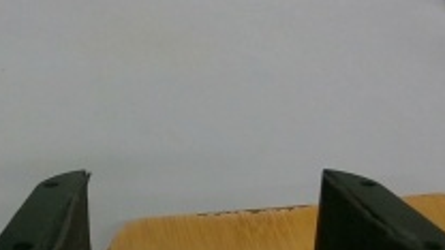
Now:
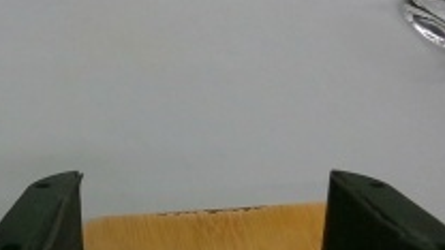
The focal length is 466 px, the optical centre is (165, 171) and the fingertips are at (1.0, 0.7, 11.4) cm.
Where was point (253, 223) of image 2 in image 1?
[297, 223]
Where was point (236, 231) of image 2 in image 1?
[280, 232]
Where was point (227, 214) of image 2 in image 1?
[270, 214]
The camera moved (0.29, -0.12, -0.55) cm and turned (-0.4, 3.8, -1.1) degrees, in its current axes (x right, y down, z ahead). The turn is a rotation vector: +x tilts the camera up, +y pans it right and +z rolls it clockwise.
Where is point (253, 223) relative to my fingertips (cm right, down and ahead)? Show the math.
In image 1: (297, 223)
Lens distortion: small, but the shift is too small to rely on once the turn is undone
Estimated depth ≈ 17.0 cm
Right of the camera = (x - centre x) × depth / focal length = (253 - 165) × 17.0 / 466 = 3.2 cm
Down from the camera = (y - centre y) × depth / focal length = (223 - 171) × 17.0 / 466 = 1.9 cm
From the fingertips = (right, down, depth) - fingertips = (3.2, 1.9, 17.0) - (1.0, 0.7, 11.4) = (2.2, 1.2, 5.6) cm
Would the fingertips close on that exact spot? no
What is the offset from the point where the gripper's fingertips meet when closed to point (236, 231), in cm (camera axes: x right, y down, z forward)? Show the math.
In image 1: (280, 232)
Lens distortion: small, but the shift is too small to rely on once the turn is undone
Estimated depth ≈ 16.6 cm
Right of the camera = (x - centre x) × depth / focal length = (236 - 165) × 16.6 / 466 = 2.5 cm
Down from the camera = (y - centre y) × depth / focal length = (231 - 171) × 16.6 / 466 = 2.1 cm
From the fingertips = (right, down, depth) - fingertips = (2.5, 2.1, 16.6) - (1.0, 0.7, 11.4) = (1.5, 1.4, 5.2) cm
Would the fingertips close on that exact spot? no
